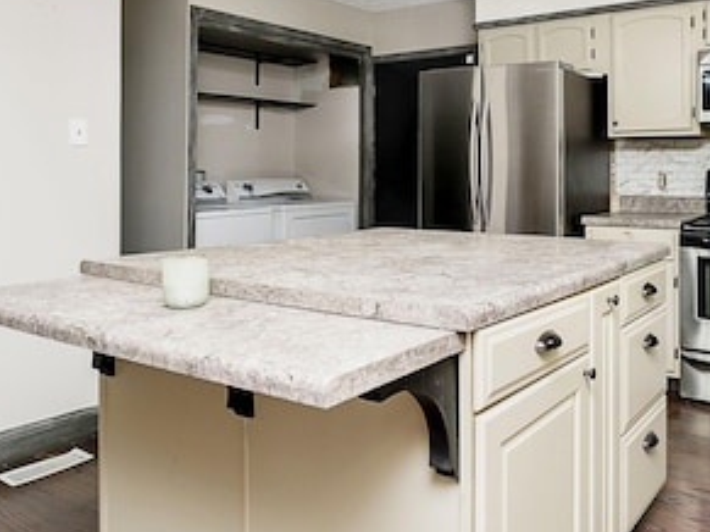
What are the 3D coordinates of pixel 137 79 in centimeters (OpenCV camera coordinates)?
(-133, -120, 444)

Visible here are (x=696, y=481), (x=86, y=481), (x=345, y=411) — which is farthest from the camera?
(x=86, y=481)

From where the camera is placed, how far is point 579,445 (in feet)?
5.39

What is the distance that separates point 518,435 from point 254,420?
0.58m

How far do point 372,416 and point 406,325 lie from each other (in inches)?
8.7

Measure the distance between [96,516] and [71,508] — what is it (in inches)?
4.5

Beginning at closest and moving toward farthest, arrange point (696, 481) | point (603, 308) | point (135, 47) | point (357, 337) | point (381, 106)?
point (357, 337) < point (603, 308) < point (696, 481) < point (135, 47) < point (381, 106)

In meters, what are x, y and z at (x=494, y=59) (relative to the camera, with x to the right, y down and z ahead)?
(0.91, -1.34, 4.13)

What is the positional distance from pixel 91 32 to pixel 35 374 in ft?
4.81

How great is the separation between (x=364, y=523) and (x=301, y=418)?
0.24 meters

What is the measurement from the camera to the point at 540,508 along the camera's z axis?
1494 mm

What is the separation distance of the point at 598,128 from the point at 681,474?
2061mm

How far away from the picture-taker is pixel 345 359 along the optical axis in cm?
105

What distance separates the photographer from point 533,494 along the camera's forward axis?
146 centimetres

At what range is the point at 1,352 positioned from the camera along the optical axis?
302 centimetres

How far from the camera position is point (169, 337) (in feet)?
4.07

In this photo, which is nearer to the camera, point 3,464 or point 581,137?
point 3,464

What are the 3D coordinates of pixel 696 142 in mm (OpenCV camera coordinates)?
(2003, -710, 3587)

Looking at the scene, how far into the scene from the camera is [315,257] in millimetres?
1972

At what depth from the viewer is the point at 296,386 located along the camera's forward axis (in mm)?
966

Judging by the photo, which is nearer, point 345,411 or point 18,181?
point 345,411

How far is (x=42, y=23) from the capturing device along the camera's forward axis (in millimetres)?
2976

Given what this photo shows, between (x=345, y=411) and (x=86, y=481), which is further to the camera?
(x=86, y=481)
